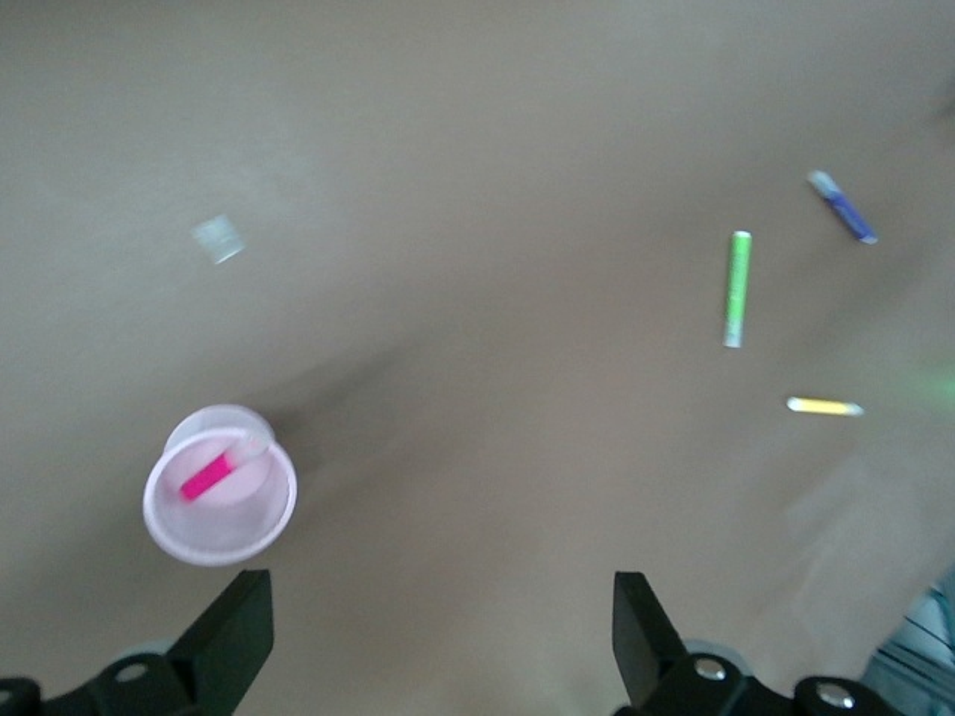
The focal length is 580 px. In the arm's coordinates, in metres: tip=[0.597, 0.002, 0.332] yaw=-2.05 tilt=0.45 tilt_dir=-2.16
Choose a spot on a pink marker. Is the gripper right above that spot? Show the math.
Pink marker: pixel (209, 476)
Spot straight below the gripper: (288, 392)
Error right in the image ≈ -0.064 m
Error up in the image ≈ -0.049 m
Image right, in the arm's axes = (cos(yaw), sin(yaw)) = (cos(-2.05), sin(-2.05)) = (-0.461, -0.887)
Image up, in the arm's axes = (-sin(yaw), cos(yaw)) = (0.887, -0.461)
Move = error right · image right + error up · image up = -0.064 · (-0.461, -0.887) + (-0.049) · (0.887, -0.461) = (-0.014, 0.079) m
Target = tip + move = (0.597, 0.002) + (-0.014, 0.079) = (0.583, 0.081) m
Length of the move = √((-0.014)² + 0.079²) = 0.080 m
Lined up (within 0.02 m)? 0.080 ≥ 0.02, so no
